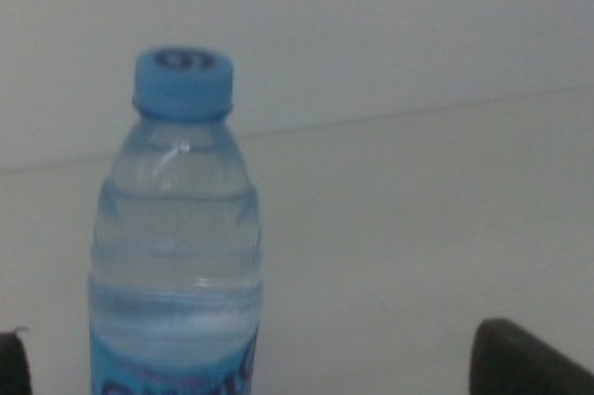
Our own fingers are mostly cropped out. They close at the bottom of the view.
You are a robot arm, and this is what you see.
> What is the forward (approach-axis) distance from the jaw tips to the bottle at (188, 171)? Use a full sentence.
Projected onto the approach axis, the distance from the fingertips to the bottle at (188, 171) comes to 11.2 cm.
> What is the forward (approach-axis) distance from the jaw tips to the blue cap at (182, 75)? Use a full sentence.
Projected onto the approach axis, the distance from the fingertips to the blue cap at (182, 75) comes to 10.6 cm.
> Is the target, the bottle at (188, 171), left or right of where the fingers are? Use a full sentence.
To grasp the bottle at (188, 171), the jaws have to slide left.
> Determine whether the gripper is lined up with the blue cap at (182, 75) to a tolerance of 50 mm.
yes
